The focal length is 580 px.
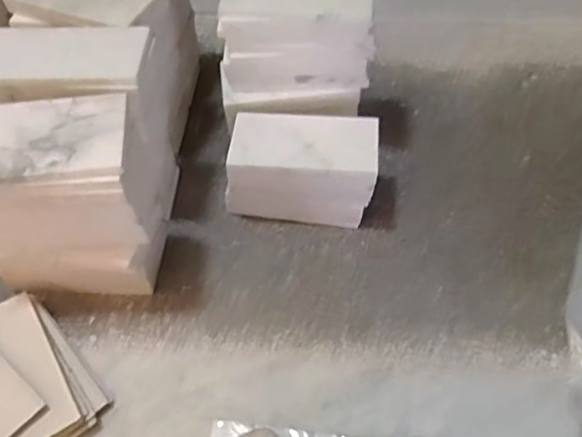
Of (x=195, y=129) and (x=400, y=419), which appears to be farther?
(x=195, y=129)

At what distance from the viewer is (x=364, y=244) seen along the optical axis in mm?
632

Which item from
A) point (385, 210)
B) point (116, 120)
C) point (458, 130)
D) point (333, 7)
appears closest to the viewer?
point (116, 120)

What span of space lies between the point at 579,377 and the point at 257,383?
285 mm

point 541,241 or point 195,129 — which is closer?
point 541,241

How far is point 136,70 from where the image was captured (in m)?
0.52

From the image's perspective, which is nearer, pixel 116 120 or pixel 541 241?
pixel 116 120

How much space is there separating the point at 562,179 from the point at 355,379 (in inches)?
14.11

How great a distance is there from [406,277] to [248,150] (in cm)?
21.1

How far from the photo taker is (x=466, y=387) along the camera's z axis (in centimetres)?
52.6

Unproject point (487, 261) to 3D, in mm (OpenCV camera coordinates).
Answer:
(209, 46, 619)

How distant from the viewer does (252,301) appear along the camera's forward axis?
0.59 metres

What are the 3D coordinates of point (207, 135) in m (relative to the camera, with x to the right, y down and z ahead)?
(-0.109, -0.109, 0.762)

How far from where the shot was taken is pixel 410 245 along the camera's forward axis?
634mm

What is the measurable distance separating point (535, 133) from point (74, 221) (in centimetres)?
56.4

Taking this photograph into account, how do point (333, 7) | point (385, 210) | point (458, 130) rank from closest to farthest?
point (333, 7), point (385, 210), point (458, 130)

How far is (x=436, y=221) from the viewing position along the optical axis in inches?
25.76

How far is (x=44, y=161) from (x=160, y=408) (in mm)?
234

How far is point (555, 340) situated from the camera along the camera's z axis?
55.0 cm

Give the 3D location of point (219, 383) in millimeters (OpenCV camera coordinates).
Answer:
(-65, 150, 528)

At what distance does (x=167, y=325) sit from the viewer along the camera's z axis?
57.7cm

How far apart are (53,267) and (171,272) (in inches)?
4.82

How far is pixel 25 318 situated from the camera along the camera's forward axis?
55.0 centimetres
